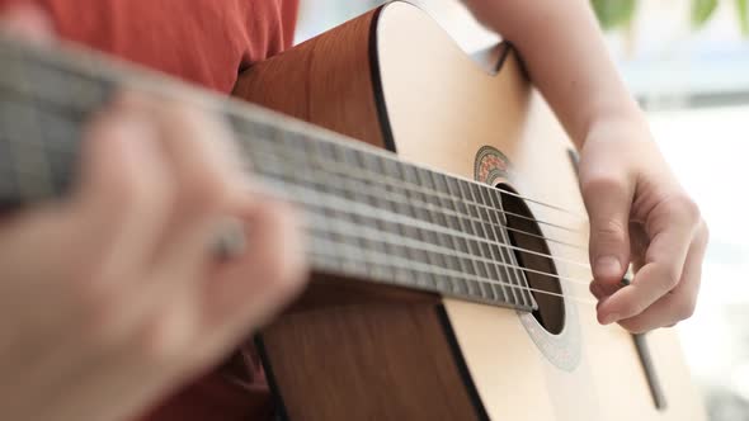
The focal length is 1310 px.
1. How long is the fret located at column 465, row 228 in reality?
At full length, the fret located at column 465, row 228 measures close to 2.3 inches.
2. how long the sound hole is?
A ruler laid along the sound hole would read about 3.3 inches.
